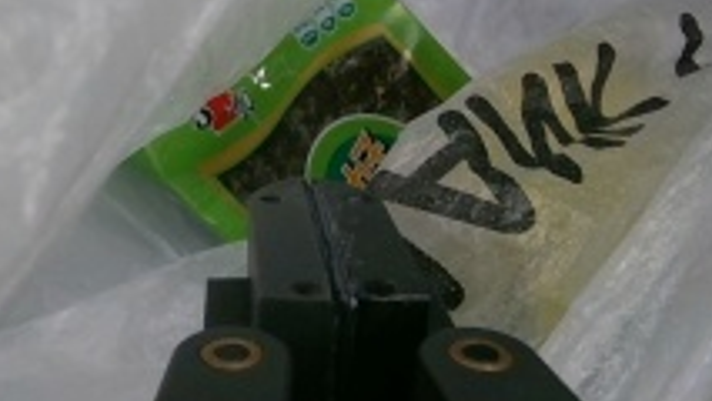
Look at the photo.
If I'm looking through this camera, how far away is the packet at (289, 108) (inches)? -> 8.0 inches
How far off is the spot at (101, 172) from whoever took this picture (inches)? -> 7.5 inches
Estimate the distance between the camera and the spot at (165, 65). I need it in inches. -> 8.1 inches
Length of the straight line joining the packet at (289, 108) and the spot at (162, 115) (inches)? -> 1.4 inches
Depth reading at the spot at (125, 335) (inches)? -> 7.0 inches
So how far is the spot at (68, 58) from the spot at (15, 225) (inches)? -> 2.0 inches
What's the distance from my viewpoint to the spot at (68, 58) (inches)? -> 7.6 inches
